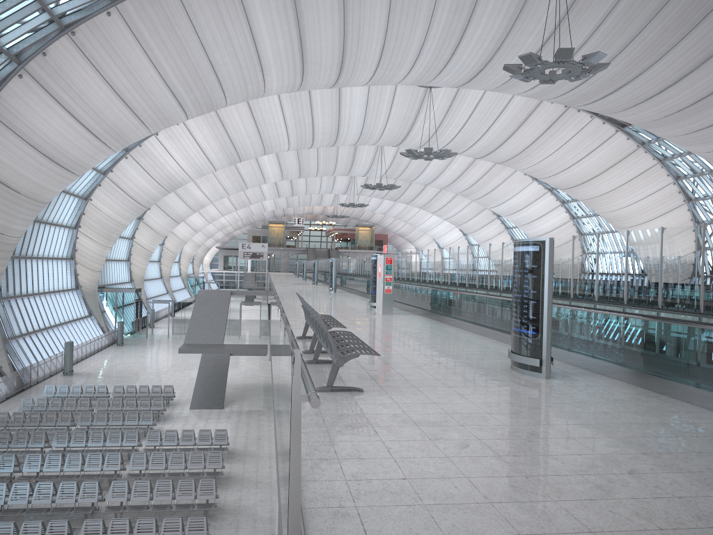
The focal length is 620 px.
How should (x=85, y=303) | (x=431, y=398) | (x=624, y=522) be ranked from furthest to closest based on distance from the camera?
(x=85, y=303)
(x=431, y=398)
(x=624, y=522)

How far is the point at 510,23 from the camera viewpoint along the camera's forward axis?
2844cm

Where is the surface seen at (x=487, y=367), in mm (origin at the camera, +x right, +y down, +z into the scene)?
(1929, 1468, 9073)

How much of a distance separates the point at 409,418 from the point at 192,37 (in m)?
24.2

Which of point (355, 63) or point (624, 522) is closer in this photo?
point (624, 522)

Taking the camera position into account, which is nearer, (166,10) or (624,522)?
(624,522)

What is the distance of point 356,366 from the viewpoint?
8872 mm

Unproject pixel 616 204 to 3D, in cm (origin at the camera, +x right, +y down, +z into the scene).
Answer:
(2215, -537, 5259)

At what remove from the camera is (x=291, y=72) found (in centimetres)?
3055

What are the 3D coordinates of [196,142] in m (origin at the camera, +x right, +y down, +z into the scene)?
(-11.47, -8.97, 44.32)

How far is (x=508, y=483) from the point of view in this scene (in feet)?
13.5

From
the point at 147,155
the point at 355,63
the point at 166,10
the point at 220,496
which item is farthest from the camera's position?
the point at 147,155

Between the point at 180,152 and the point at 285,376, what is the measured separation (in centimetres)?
4400

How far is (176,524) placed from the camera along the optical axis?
1330cm

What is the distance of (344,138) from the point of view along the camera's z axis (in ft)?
163

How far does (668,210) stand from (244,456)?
43298 mm

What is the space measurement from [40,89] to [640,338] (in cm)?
2521

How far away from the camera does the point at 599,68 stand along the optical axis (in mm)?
23603

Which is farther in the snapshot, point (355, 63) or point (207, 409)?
point (355, 63)

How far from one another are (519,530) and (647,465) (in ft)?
5.77

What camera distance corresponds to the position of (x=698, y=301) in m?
9.13

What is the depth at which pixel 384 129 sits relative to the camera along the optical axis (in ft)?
158

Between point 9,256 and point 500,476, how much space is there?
105 feet
